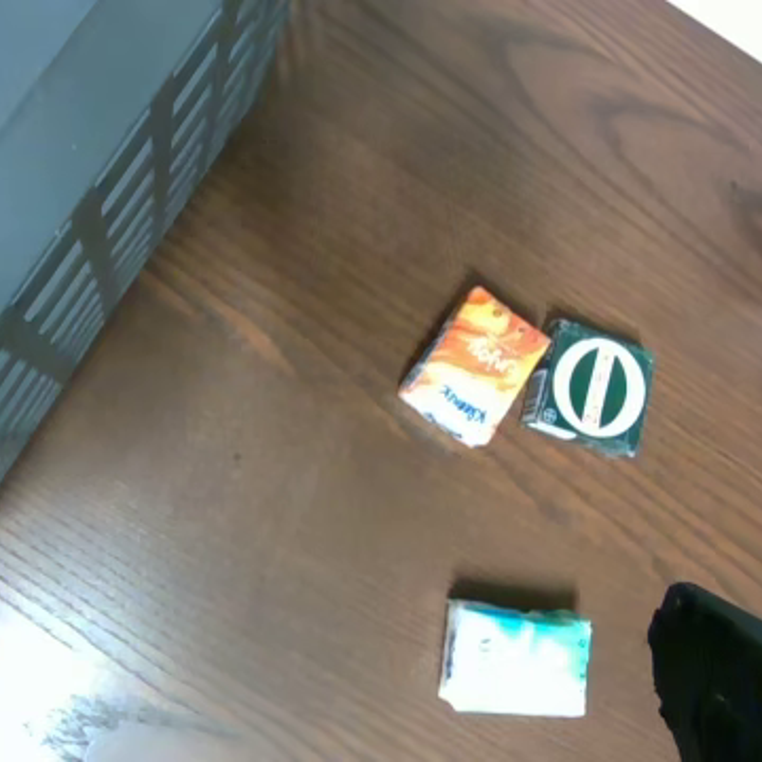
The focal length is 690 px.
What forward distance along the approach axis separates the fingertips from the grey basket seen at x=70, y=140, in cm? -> 11.7
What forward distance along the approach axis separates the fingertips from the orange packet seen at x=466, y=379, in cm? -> 26.2
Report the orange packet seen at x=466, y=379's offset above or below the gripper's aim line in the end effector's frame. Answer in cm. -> 8.9 down
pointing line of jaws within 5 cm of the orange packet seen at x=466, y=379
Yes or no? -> no
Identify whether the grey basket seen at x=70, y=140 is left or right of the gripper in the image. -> left
